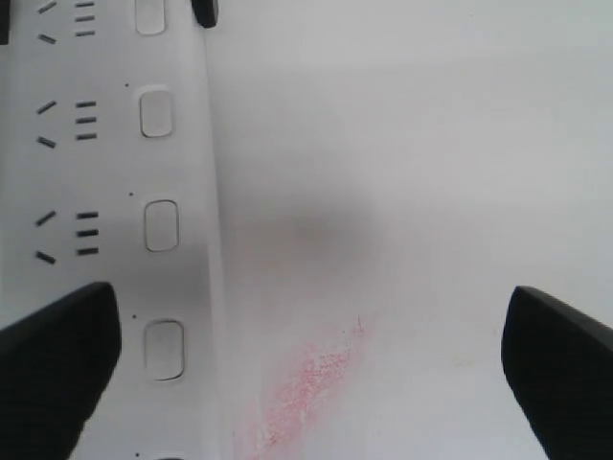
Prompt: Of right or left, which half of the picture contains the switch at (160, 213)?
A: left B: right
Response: A

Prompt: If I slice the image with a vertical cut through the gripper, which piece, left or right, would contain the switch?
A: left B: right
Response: A

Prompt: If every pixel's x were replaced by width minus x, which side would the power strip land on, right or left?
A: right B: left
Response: A

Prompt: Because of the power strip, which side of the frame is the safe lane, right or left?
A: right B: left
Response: A

